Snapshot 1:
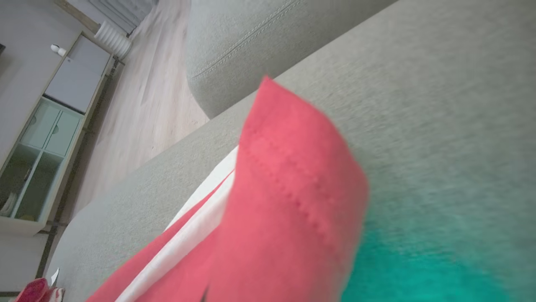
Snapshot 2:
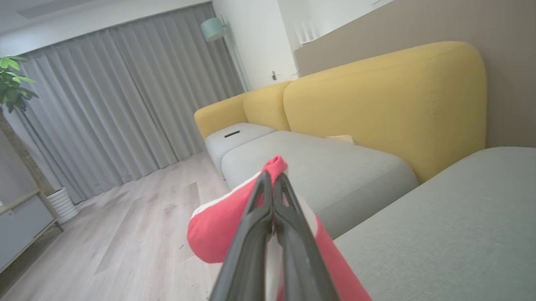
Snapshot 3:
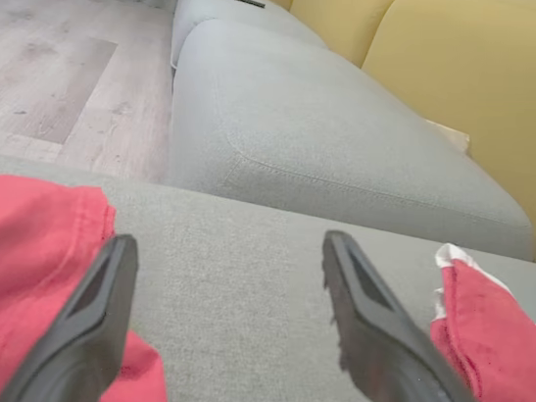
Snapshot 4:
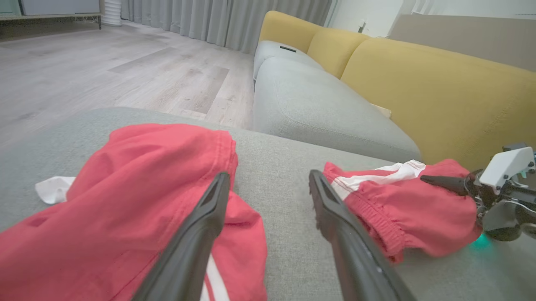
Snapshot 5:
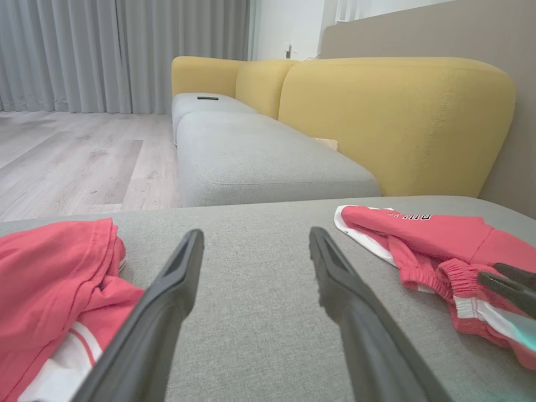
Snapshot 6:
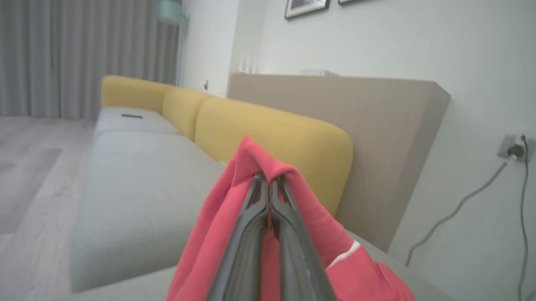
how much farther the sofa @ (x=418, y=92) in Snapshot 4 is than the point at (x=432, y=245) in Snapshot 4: 25.3 inches
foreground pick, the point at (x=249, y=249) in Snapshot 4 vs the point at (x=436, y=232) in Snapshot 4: the point at (x=249, y=249) in Snapshot 4
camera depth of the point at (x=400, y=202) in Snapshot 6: 33.1 inches
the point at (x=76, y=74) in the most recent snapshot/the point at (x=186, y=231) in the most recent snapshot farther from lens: the point at (x=76, y=74) in the most recent snapshot
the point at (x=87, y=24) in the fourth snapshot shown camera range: 86.2 inches
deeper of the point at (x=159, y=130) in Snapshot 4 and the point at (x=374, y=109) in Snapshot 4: the point at (x=374, y=109) in Snapshot 4
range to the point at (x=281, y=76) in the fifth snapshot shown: 66.6 inches
